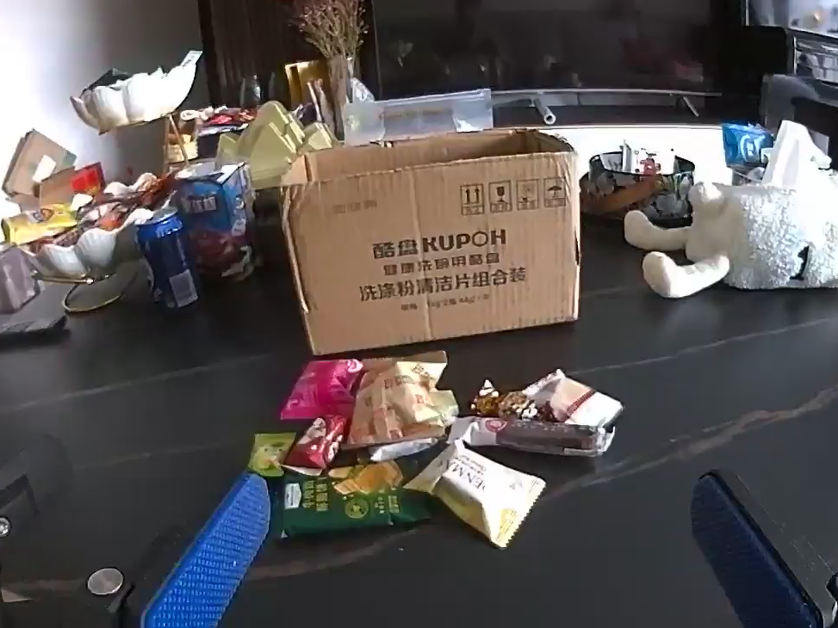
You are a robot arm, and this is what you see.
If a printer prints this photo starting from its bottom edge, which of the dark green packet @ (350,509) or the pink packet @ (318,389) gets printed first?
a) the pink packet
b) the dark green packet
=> b)
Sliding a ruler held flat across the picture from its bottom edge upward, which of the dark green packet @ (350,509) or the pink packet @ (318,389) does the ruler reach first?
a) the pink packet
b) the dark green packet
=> b)
